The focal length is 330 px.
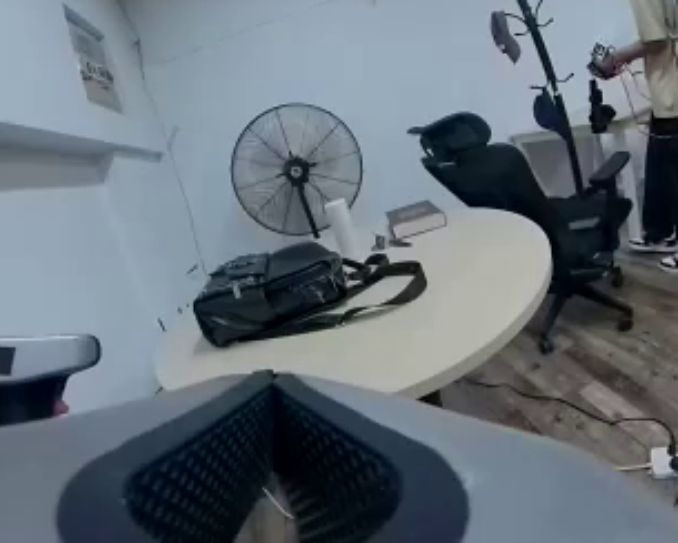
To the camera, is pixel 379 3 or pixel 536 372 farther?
pixel 379 3

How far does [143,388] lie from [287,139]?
1.475 m

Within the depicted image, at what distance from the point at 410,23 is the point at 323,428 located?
8.623 ft

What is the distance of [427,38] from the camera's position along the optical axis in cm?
201.7

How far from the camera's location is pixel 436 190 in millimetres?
2247

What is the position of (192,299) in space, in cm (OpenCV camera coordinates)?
(-85.5, 18.5, 187.4)

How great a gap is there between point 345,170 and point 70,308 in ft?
5.059

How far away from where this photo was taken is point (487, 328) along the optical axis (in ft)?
1.544

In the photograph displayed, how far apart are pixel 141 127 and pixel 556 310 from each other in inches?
91.42

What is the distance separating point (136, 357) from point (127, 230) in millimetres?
620

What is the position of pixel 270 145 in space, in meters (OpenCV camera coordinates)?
(-0.382, -0.713, 1.789)

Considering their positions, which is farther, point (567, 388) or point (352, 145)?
point (352, 145)

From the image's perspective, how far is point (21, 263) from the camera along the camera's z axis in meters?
0.752

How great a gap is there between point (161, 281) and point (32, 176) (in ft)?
2.915

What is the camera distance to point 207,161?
1.974 metres

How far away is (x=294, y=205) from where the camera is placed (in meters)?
1.951

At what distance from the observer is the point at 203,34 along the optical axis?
178.5 centimetres

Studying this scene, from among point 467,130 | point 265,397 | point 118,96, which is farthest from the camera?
point 118,96

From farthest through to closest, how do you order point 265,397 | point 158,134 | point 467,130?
point 158,134 > point 467,130 > point 265,397

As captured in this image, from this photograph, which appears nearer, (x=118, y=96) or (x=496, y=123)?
(x=118, y=96)

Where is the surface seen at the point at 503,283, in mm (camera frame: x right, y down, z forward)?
(277, 26, 562)

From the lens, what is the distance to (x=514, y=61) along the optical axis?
59.05 inches

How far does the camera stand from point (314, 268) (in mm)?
658
